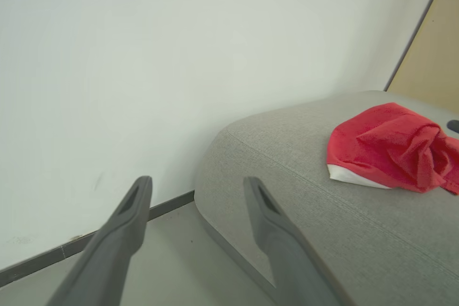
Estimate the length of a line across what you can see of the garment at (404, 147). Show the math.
True span: about 10.5 cm
Edge pixels: (399, 187), (410, 110)
Span in the image = sqrt((410 - 399)^2 + (187 - 110)^2) = 78 px
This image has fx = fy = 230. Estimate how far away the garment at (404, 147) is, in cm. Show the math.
Distance from the camera = focal length * true span / span in the image = 230 * 10.5 / 78 = 31.0 cm
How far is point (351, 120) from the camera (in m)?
0.383
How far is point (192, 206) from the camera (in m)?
0.737
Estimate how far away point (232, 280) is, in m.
0.547
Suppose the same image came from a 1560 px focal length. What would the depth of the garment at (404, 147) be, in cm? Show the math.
Distance from the camera = focal length * true span / span in the image = 1560 * 10.5 / 78 = 210.0 cm
